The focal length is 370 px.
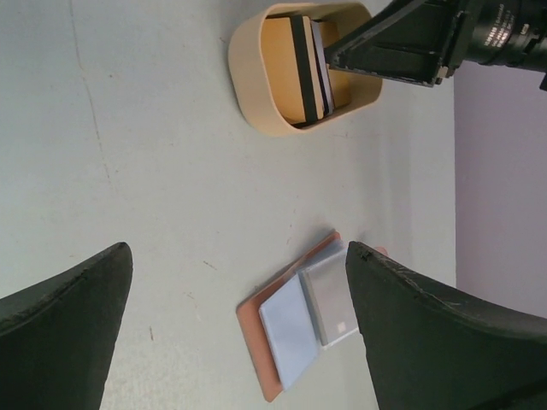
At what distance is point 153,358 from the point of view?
254 mm

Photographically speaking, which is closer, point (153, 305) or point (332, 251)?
point (153, 305)

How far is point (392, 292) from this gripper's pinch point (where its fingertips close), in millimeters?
64

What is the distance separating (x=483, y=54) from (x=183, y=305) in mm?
313

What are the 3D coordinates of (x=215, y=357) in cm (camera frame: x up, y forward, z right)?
(-12.4, 29.5, -4.7)

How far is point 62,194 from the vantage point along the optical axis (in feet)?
0.686

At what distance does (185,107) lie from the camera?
27.3 cm

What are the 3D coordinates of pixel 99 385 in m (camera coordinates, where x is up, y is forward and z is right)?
(-0.057, 0.111, -0.055)

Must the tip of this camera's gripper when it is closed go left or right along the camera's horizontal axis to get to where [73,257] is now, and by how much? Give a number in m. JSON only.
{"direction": "left", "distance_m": 0.108}

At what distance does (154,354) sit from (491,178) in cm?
69.9

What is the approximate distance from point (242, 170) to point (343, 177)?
15.7cm

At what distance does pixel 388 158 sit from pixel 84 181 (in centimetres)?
40.4

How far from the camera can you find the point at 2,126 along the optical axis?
18.6 cm

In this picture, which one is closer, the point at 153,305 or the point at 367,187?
the point at 153,305

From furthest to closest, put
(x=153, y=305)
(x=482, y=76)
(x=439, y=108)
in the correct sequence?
(x=482, y=76)
(x=439, y=108)
(x=153, y=305)

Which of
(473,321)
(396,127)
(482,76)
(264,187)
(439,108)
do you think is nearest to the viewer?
(473,321)

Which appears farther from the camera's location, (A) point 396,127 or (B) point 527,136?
(B) point 527,136

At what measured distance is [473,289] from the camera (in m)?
0.761

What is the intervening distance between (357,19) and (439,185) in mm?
362

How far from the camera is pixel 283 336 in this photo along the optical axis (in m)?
0.336

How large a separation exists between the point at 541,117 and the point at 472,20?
19.73 inches

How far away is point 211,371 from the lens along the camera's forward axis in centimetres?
29.2

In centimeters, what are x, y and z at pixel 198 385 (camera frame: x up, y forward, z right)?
(-14.2, 28.3, -5.9)

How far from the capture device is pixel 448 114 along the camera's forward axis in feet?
2.227

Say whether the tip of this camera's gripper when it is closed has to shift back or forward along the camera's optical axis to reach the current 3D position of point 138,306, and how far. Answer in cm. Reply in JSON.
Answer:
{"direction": "forward", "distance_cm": 9.7}

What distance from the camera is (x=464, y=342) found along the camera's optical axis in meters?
0.074

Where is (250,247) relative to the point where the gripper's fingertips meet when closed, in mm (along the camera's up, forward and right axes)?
(-19, 175, -6)
